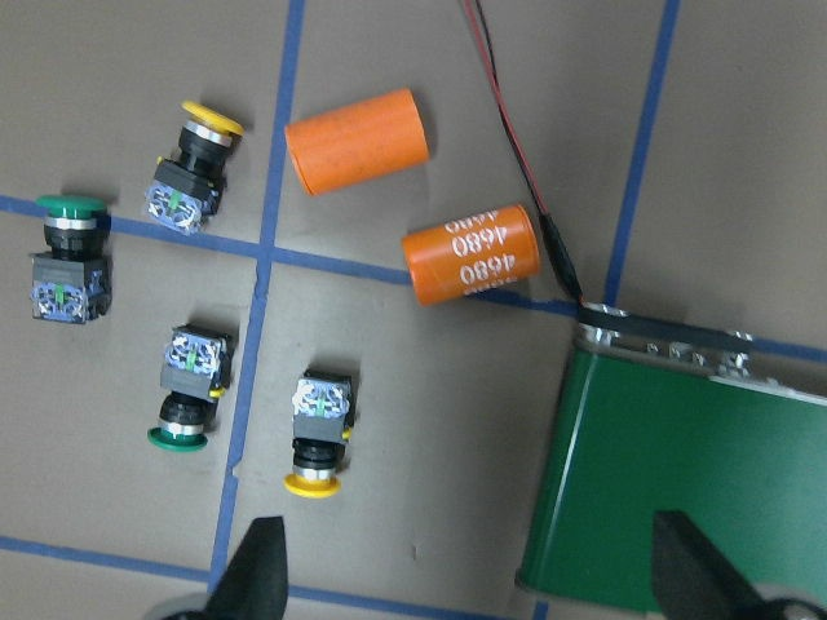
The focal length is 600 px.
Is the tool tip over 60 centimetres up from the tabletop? no
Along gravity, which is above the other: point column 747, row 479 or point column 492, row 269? point column 747, row 479
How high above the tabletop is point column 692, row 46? 0.0 centimetres
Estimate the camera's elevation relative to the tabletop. 41.3 centimetres
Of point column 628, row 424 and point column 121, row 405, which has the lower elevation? point column 121, row 405
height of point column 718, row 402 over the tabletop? 7.2 centimetres
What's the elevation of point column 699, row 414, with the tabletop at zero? 7.2 centimetres
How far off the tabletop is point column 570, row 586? 7.7 centimetres
